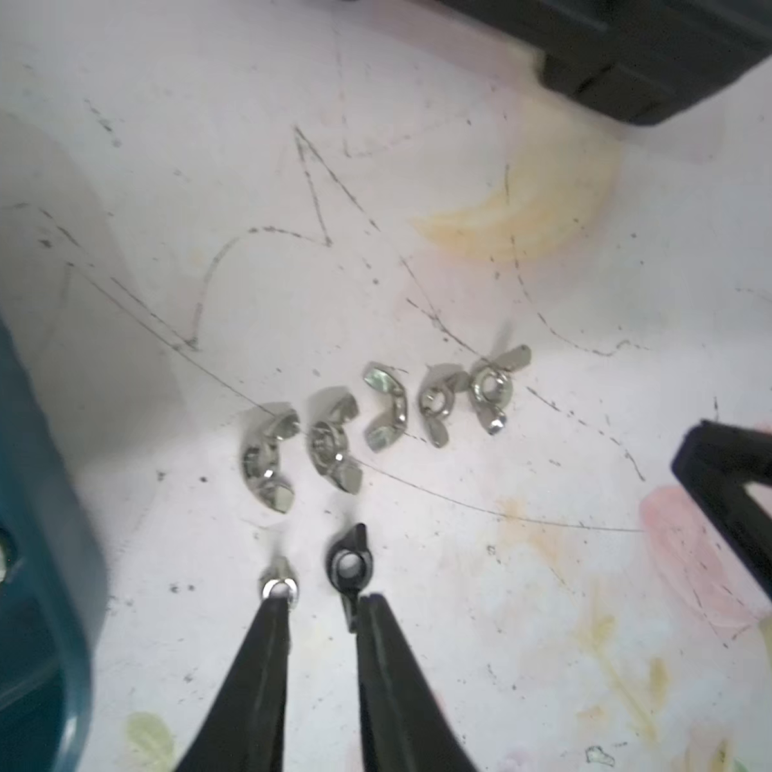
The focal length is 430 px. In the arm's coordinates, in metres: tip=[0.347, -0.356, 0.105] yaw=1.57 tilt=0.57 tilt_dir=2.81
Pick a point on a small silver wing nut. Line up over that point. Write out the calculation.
Small silver wing nut: pixel (279, 581)
Spot straight below the gripper: (280, 520)
Gap right in the picture ≈ 0.000 m
Gap up in the picture ≈ -0.024 m
Picture right, in the arm's axes = (cos(yaw), sin(yaw)) = (cos(1.57), sin(1.57)) = (0.001, 1.000)
Picture up, in the arm's axes = (-sin(yaw), cos(yaw)) = (-1.000, 0.001)
Move = gap right * picture right + gap up * picture up = 0.000 * (0.001, 1.000) + (-0.024) * (-1.000, 0.001) = (0.024, 0.000) m
Target = tip + move = (0.347, -0.356) + (0.024, 0.000) = (0.371, -0.356) m
Distance to move = sqrt(0.024^2 + 0.000^2) = 0.024 m
Lined up to begin with (within 0.02 m)? 0.024 >= 0.02, so no
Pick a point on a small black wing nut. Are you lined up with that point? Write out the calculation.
Small black wing nut: pixel (351, 568)
Spot straight below the gripper: (280, 520)
Gap right in the picture ≈ 0.031 m
Gap up in the picture ≈ -0.021 m
Picture right, in the arm's axes = (cos(yaw), sin(yaw)) = (cos(1.57), sin(1.57)) = (0.001, 1.000)
Picture up, in the arm's axes = (-sin(yaw), cos(yaw)) = (-1.000, 0.001)
Move = gap right * picture right + gap up * picture up = 0.031 * (0.001, 1.000) + (-0.021) * (-1.000, 0.001) = (0.021, 0.031) m
Target = tip + move = (0.347, -0.356) + (0.021, 0.031) = (0.368, -0.325) m
Distance to move = sqrt(0.021^2 + 0.031^2) = 0.037 m
Lined up (within 0.02 m)? 0.037 >= 0.02, so no
